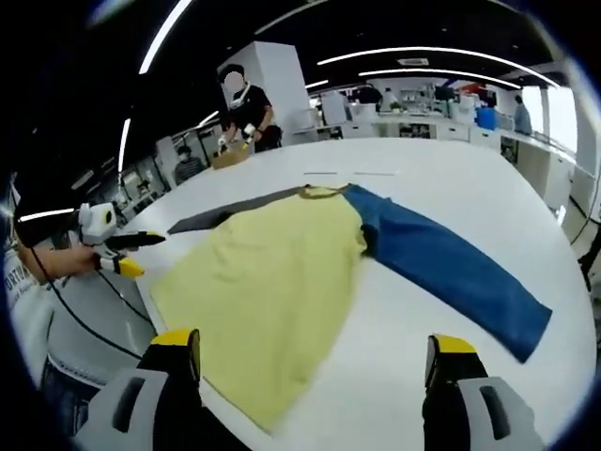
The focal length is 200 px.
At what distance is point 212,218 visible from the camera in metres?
0.50

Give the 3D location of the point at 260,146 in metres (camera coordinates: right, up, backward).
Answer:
(-0.423, 0.826, -1.530)

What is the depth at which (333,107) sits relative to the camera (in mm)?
2082

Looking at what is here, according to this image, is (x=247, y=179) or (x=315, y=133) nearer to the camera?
(x=247, y=179)

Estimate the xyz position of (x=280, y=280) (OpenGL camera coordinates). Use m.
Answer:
(-0.038, -0.049, -0.252)

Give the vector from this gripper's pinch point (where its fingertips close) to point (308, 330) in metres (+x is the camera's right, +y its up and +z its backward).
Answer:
(-0.013, -0.032, -0.058)

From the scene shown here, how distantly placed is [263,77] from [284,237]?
303.4cm

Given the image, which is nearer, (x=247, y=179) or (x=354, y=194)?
(x=354, y=194)

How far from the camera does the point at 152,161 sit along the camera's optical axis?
4.02m

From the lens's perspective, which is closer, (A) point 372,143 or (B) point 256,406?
(B) point 256,406

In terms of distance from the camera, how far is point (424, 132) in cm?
358.5

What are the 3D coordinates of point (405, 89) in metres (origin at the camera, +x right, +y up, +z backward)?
(2.826, 4.543, -4.115)

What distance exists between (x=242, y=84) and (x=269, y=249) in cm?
173.1

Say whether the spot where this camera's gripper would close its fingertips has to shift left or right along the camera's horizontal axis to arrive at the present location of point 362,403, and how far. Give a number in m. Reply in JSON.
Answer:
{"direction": "right", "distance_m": 0.030}

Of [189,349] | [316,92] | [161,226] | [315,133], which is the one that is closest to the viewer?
[189,349]

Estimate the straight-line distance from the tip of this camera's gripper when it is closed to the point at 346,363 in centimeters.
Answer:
6.0

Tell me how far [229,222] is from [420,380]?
44.4cm

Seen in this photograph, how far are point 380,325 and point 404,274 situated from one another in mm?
73

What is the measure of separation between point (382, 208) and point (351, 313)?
20.8cm

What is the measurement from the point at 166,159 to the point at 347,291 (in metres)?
6.31

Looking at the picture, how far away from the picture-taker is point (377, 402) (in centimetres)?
11.3

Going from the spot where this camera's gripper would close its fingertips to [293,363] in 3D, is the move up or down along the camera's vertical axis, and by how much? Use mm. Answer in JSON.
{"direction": "down", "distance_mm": 55}

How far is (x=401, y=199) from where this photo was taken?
0.35 m

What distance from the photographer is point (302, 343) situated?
17.4 cm

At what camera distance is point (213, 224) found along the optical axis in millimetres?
466

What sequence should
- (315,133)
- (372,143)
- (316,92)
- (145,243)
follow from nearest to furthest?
(145,243) → (372,143) → (315,133) → (316,92)

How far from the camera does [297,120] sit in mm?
2545
